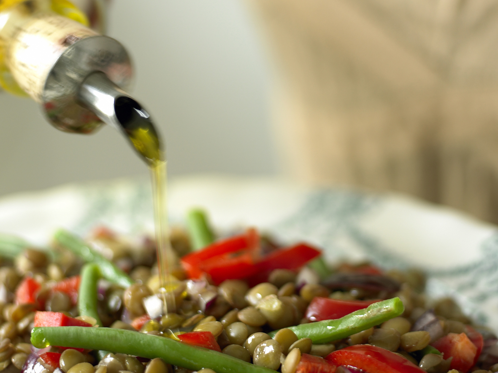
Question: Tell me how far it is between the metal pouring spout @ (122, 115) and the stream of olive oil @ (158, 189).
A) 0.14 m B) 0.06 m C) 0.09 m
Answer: B)

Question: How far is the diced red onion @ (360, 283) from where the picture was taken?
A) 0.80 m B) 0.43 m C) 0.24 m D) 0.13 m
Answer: B)

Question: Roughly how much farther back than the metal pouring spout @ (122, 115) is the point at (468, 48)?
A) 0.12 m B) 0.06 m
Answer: A)

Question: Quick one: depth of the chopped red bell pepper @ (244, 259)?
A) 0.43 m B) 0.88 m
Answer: A)

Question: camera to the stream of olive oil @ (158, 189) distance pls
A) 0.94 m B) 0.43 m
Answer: B)

